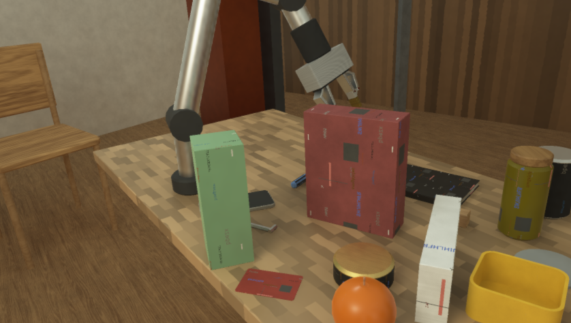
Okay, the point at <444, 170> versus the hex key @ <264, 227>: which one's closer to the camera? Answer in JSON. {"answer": "hex key @ <264, 227>"}
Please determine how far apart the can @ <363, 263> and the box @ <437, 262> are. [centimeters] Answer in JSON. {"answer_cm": 11.6}
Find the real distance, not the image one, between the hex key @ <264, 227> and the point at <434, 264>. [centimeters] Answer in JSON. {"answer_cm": 32.4}
